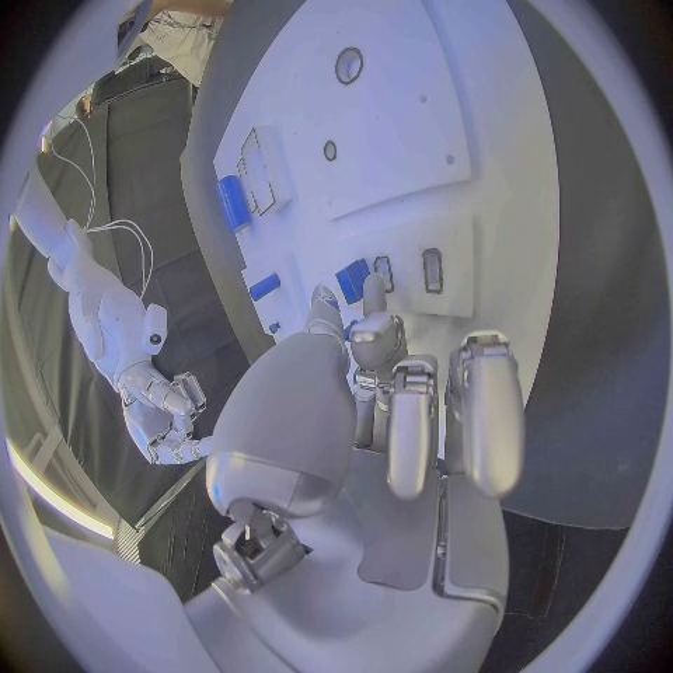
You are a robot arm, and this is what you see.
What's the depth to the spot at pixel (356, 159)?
Maybe 10.6 cm.
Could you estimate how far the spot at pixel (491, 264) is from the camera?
8.8 cm from the camera.
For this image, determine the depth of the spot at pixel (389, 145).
8.9 cm or so.
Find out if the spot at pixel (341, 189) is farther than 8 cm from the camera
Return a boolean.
True
